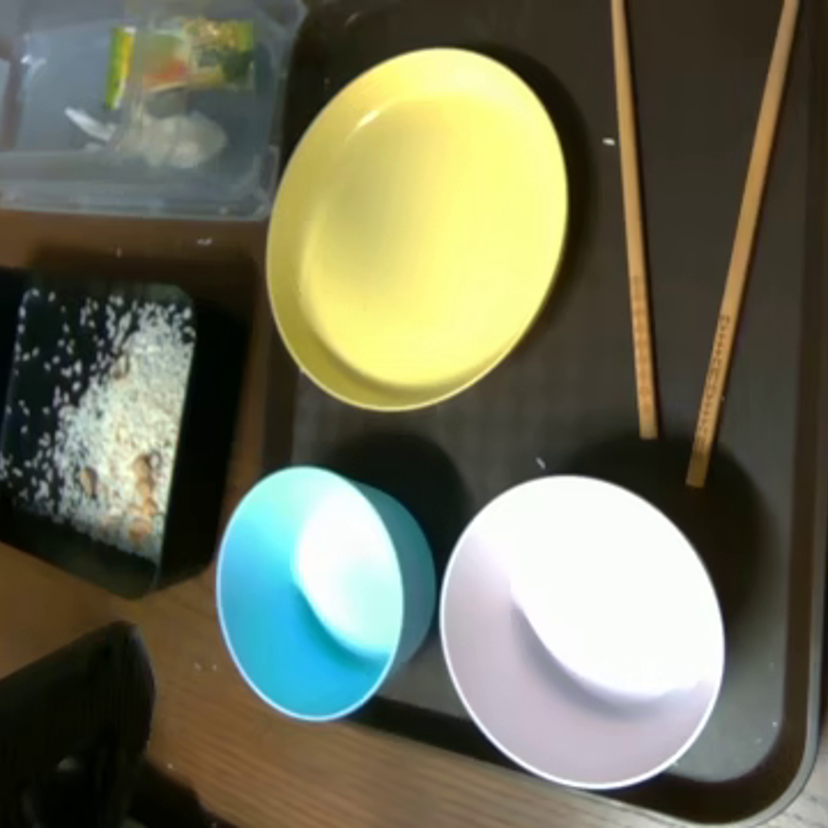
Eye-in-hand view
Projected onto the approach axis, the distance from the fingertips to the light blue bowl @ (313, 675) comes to 21.8 centimeters.
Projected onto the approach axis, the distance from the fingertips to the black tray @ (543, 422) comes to 24.7 centimeters.
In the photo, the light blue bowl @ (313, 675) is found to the left of the gripper.
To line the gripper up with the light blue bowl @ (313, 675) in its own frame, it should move 9.9 centimeters left and 21.1 centimeters down.
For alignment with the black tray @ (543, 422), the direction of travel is right.
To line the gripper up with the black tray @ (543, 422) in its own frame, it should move 1.7 centimeters right and 8.0 centimeters down.
